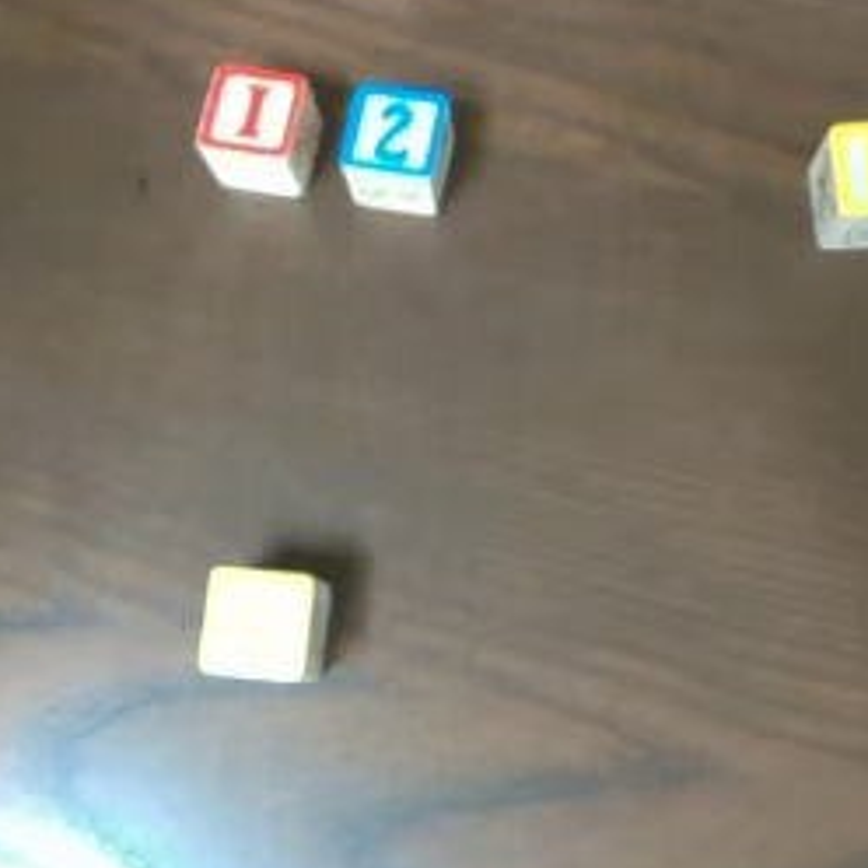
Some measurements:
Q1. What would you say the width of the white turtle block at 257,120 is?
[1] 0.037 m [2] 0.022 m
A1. [1]

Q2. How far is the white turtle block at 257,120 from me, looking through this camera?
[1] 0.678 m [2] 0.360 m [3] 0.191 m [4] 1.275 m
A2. [2]

